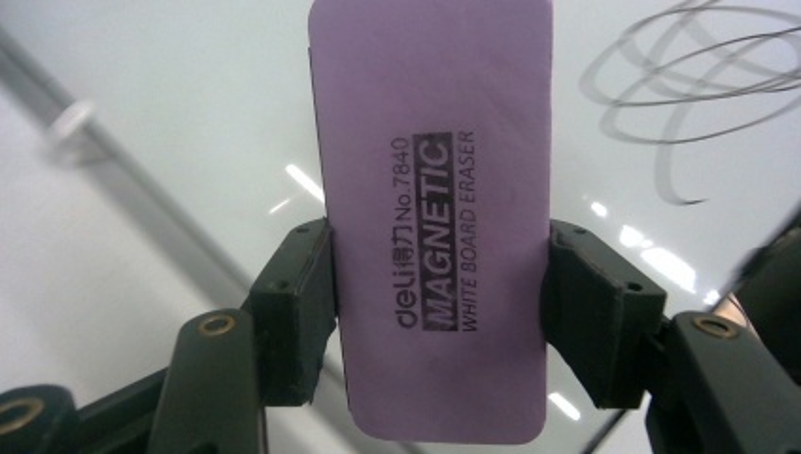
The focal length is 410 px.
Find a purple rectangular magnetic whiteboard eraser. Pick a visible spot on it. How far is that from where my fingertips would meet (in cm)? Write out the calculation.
Where the fingertips would meet: at (432, 250), depth ~ 11.2 cm
Purple rectangular magnetic whiteboard eraser: at (431, 67), depth ~ 8.0 cm
Ahead = object depth - fingertip depth = 8.0 - 11.2 = -3.2 cm
Right of the fingertips ~ -0.3 cm
Down from the fingertips ~ -3.8 cm
Straight-line distance = sqrt(ahead**2 + right**2 + down**2) = sqrt((-3.2)**2 + (-0.3)**2 + (-3.8)**2) = 5.0 cm
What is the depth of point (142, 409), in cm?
6.1
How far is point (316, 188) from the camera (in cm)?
18.4
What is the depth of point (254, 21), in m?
0.197
